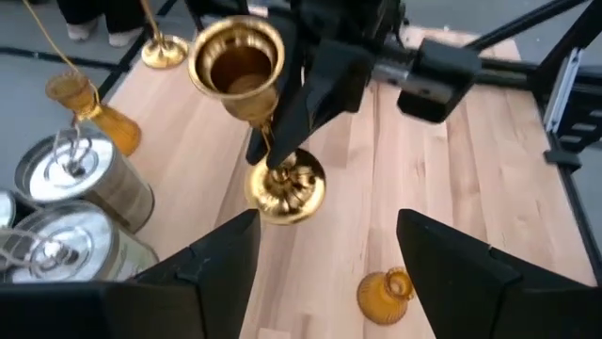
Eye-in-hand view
For a grab at the centre of this view, which way should the robot correct to get the amber bell-shaped candle stick holder at (70, 88), right or left?
Answer: Left
Is the strip of image to the left of the silvery cylinder at (71, 168) wider than the strip to its right?
Answer: No
